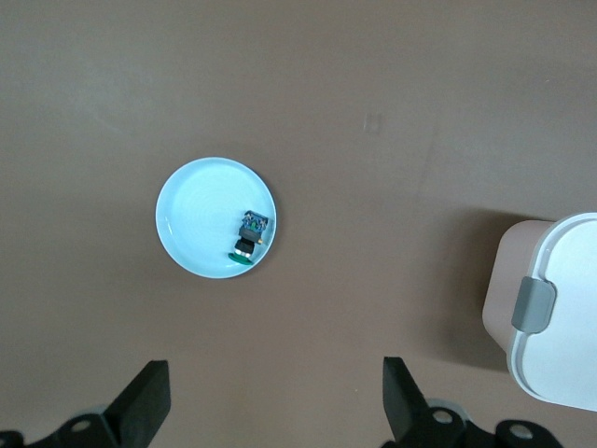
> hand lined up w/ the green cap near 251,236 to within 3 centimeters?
no
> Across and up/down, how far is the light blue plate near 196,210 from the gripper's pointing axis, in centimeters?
left: 15 centimeters, then up: 5 centimeters
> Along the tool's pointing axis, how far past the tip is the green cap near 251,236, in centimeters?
around 38 centimeters
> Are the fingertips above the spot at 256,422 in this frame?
yes
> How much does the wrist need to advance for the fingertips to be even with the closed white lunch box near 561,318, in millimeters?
around 251 millimeters
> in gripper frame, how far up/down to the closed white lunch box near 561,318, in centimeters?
down: 7 centimeters
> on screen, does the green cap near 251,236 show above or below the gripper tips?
above
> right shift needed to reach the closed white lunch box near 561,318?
yes
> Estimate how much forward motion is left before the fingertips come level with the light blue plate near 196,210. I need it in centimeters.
around 40 centimeters
